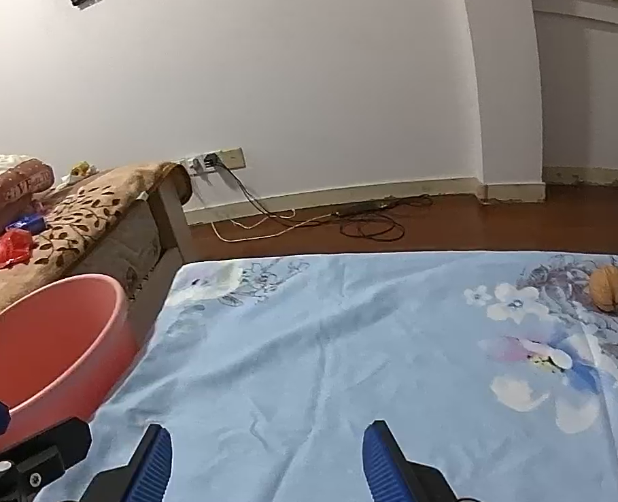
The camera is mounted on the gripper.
How far from the camera would you say the spot at pixel column 210, row 319 is?

About 0.36 m.

What's the camera's distance to the spot at pixel column 501, row 60?

About 1.37 m.

How far does the spot at pixel column 264, row 146 lie from the point of view of this shot?

About 1.77 m.

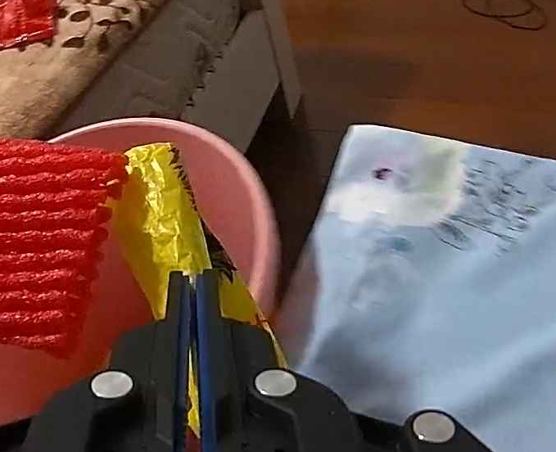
How far from the camera would you say the spot at pixel column 508, row 244 is?

About 0.25 m.

What's the camera's distance to the spot at pixel column 42, row 211?

About 0.13 m.

How far does the spot at pixel column 418, row 274 lie from the point of view of this shot?

About 0.25 m.

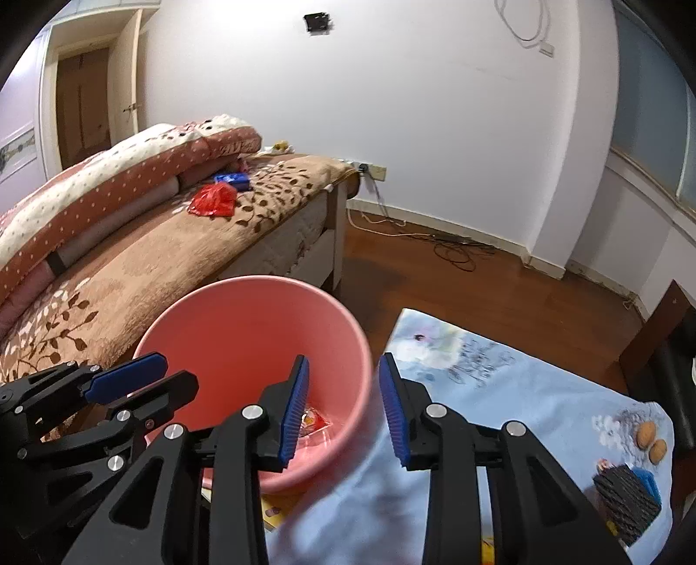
How far from the camera would you say the spot at pixel column 530, row 295 is?

About 1.19 m.

What's the camera's distance to the spot at pixel column 155, row 406?

About 0.09 m.

How far does the spot at pixel column 496, row 500 lie from the point of view of this shot?

About 0.05 m.

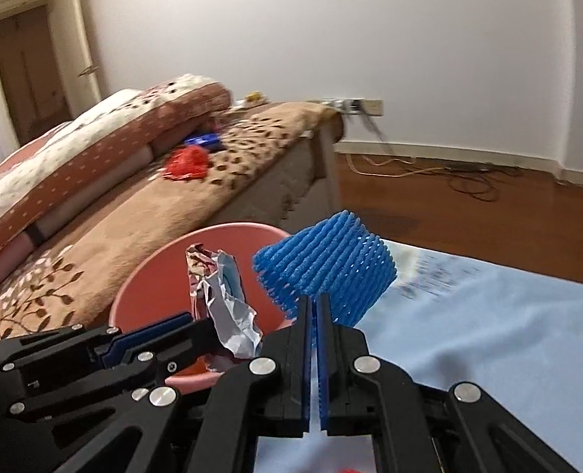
How far from the camera would you say the spot at pixel column 277, row 453 is?

About 0.20 m.

What's the camera's distance to the spot at pixel column 163, row 356?

About 0.13 m.

How far does the spot at pixel column 212, row 287 lie from the point of view of this shot?

About 0.17 m.

